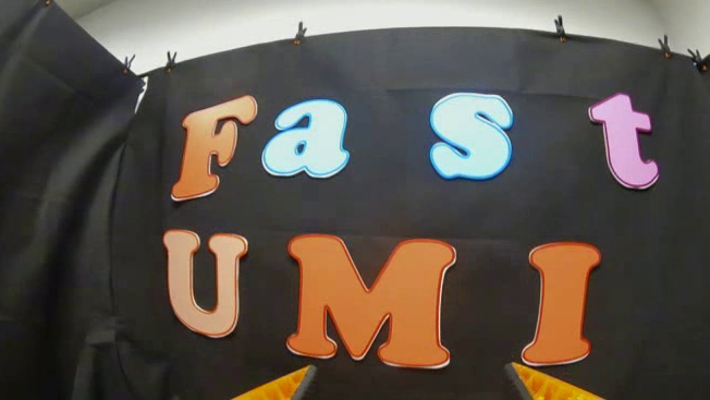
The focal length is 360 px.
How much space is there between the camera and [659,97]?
0.591 metres

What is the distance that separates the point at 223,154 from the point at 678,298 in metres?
1.139

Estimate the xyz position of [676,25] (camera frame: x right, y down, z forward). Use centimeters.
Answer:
(139.7, -99.3, 92.6)

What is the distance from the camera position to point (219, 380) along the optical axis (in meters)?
0.822

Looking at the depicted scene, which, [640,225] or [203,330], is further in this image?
[203,330]

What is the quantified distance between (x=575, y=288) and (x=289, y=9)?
59.53 inches

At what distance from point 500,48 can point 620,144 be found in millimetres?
383

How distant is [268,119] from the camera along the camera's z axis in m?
0.866

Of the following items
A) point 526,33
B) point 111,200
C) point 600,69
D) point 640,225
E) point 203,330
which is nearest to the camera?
point 640,225

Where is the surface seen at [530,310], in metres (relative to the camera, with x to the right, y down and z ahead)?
(0.328, 0.239, 0.586)

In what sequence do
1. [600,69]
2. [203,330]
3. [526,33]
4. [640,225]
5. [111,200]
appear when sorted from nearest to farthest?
[640,225] < [600,69] < [526,33] < [203,330] < [111,200]

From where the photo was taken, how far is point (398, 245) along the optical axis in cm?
68.5

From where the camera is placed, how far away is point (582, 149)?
0.613 metres

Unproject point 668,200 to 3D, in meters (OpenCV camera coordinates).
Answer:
(0.641, -0.014, 0.532)

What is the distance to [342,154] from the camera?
30.07 inches

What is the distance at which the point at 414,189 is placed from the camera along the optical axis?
0.696 meters

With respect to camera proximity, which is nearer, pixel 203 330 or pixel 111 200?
pixel 203 330

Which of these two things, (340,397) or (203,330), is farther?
(203,330)

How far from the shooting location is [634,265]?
0.528 meters

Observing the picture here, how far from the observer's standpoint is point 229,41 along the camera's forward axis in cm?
130.1

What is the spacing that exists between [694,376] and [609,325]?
31.8cm

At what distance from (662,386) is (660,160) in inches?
22.88

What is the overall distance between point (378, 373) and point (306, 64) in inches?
34.36
